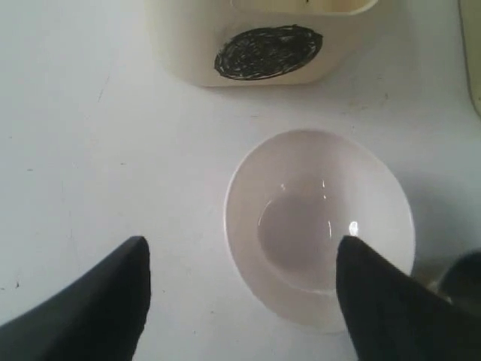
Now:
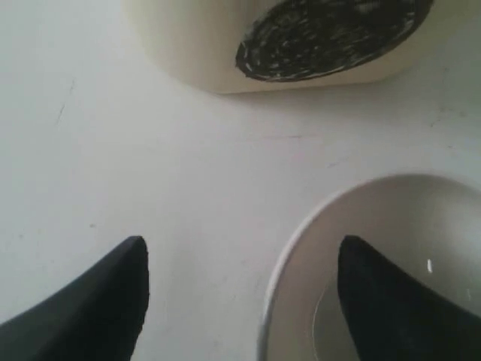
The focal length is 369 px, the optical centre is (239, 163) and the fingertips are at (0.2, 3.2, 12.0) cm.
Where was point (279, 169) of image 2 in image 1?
[242, 136]
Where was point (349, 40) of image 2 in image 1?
[280, 56]
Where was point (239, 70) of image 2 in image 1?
[216, 71]
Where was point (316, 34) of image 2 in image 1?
[260, 52]
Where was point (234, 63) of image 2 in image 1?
[213, 66]
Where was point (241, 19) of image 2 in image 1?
[217, 41]
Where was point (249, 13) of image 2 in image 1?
[221, 38]
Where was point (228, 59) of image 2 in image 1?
[210, 64]
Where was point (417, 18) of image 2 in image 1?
[317, 45]
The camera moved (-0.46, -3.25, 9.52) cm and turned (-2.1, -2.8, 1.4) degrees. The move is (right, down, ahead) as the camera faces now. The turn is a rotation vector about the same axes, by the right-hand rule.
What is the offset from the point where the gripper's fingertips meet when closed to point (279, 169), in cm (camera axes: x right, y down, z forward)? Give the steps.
Match in image 1: (242, 136)
Lens distortion: small
Without the rotation = (242, 136) rotated by (2.1, 2.8, -1.4) degrees = (259, 122)
Parallax in y = 122 - 169 = -47 px
Pixels from centre = 122 - 163 = -41 px
Depth = (focal length * move down - pixels from centre * move ahead) / parallax = (369 * (-3.25) - (-41) * 9.52) / (-47) = (-1199.25 - (-390.32)) / (-47) = -808.93 / (-47) = 17.2 cm
Right of the camera = (x - centre x) * depth / focal length = (279 - 239) * 17.2 / 369 = 1.9 cm
Down from the camera = (y - centre y) * depth / focal length = (169 - 163) * 17.2 / 369 = 0.3 cm
Offset = (right, down, depth) - fingertips = (1.9, 0.3, 17.2) - (0.2, 3.2, 12.0) = (1.7, -2.9, 5.2) cm
Between the fingers? no
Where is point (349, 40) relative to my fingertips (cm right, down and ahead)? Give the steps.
Match in image 1: (280, 56)
Lens distortion: small
Without the rotation = (280, 56) rotated by (2.1, 2.8, -1.4) degrees = (296, 39)
Parallax in x = 296 - 349 = -53 px
Pixels from centre = 296 - 239 = 57 px
Depth = (focal length * move right - pixels from centre * move ahead) / parallax = (369 * (-0.46) - 57 * 9.52) / (-53) = (-169.74 - 542.64) / (-53) = -712.38 / (-53) = 13.4 cm
Right of the camera = (x - centre x) * depth / focal length = (349 - 239) * 13.4 / 369 = 4.0 cm
Down from the camera = (y - centre y) * depth / focal length = (40 - 163) * 13.4 / 369 = -4.5 cm
Offset = (right, down, depth) - fingertips = (4.0, -4.5, 13.4) - (0.2, 3.2, 12.0) = (3.8, -7.7, 1.4) cm
Between the fingers? no
